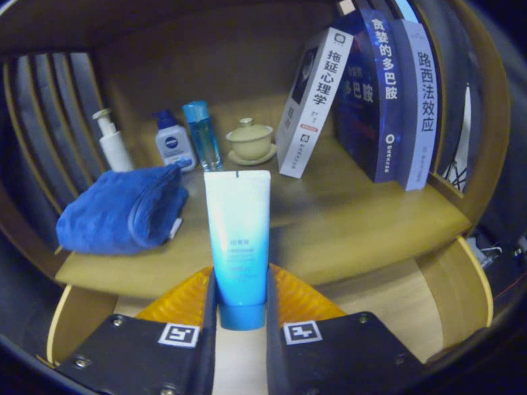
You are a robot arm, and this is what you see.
To fit around the blue-and-white tube, the fingers should spread 3.3 cm.
Going straight from the countertop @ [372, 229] to the blue-and-white tube @ [239, 242] covers 15.3 cm.
From the viewpoint of this photo, the blue-and-white tube is 12.1 cm away.
